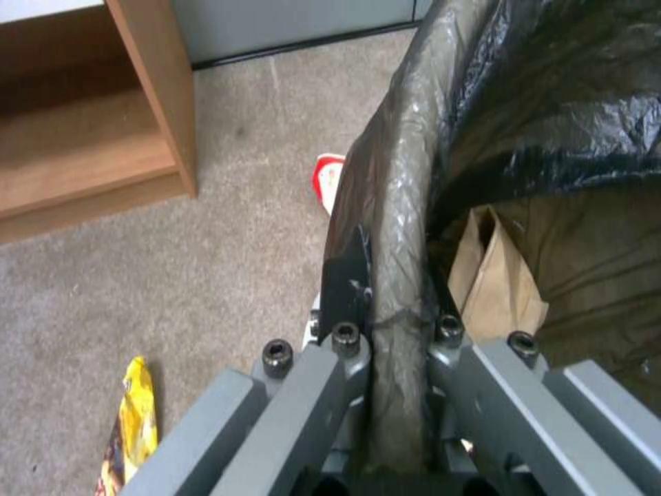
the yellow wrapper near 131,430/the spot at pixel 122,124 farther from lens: the spot at pixel 122,124
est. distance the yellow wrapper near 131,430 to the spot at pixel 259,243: 27.6 cm
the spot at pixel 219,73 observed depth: 80.8 cm
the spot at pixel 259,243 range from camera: 58.9 cm
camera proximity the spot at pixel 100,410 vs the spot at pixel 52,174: the spot at pixel 100,410
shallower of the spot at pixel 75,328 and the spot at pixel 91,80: the spot at pixel 75,328
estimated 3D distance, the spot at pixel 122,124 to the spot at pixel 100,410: 39.0 cm
